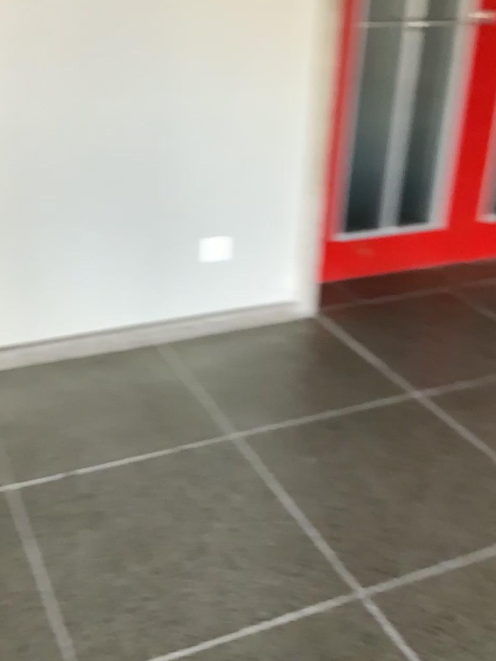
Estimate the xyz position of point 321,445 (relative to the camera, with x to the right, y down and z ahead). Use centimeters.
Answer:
(22, 34, 257)

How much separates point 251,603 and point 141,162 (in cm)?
148

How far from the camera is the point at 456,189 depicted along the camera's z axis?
3754 mm

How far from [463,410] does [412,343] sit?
48 cm

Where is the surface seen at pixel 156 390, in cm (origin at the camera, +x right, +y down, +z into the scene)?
(-30, 20, 280)

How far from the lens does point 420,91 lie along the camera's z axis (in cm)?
350

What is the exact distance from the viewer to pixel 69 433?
254cm

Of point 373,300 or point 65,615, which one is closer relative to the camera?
point 65,615

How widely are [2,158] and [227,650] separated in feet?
5.24

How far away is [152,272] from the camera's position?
3.00 metres

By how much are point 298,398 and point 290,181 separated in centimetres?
81

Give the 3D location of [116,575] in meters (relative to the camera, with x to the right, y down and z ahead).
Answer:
(-0.31, 0.58, 2.03)

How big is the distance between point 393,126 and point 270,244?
80 cm

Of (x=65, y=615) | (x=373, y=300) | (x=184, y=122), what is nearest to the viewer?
(x=65, y=615)

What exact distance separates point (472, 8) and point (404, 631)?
8.25 feet

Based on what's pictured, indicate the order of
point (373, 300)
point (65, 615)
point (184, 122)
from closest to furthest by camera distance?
1. point (65, 615)
2. point (184, 122)
3. point (373, 300)

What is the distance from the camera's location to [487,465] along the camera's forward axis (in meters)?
2.53

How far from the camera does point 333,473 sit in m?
2.45

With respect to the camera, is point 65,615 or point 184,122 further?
point 184,122

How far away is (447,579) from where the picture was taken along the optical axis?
2091mm

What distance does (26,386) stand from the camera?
109 inches

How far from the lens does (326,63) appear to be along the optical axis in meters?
2.91
